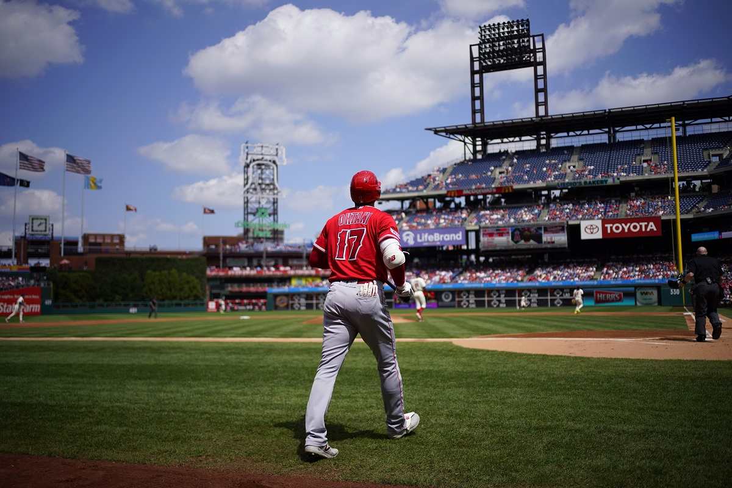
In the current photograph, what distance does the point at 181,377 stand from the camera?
26.1 ft

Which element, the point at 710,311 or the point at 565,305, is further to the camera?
the point at 565,305

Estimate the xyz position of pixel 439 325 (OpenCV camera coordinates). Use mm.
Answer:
(2767, 3066, 20156)

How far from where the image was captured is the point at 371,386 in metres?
6.86

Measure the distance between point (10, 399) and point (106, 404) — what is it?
1.31 meters

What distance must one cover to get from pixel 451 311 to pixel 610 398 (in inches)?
1287

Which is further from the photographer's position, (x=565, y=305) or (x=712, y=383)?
(x=565, y=305)

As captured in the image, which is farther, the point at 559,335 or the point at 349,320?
the point at 559,335

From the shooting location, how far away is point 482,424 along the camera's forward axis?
4629mm

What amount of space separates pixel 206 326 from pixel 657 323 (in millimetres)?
17285

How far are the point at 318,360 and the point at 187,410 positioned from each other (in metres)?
4.31

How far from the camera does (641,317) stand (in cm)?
2244

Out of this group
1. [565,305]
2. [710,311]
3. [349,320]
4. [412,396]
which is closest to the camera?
[349,320]

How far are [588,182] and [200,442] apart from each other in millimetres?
43879

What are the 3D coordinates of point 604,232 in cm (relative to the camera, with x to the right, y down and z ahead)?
(1784, -89, 4000)

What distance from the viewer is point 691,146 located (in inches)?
1674

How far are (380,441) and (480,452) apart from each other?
841 mm

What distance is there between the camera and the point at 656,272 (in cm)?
3781

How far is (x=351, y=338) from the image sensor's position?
4320mm

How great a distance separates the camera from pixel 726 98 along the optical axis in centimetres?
3991

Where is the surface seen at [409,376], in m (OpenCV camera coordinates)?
(0.61, 1.85, 7.51)

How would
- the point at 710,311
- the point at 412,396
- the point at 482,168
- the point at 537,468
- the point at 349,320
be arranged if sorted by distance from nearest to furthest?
the point at 537,468 → the point at 349,320 → the point at 412,396 → the point at 710,311 → the point at 482,168

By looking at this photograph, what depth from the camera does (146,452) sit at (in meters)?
4.12
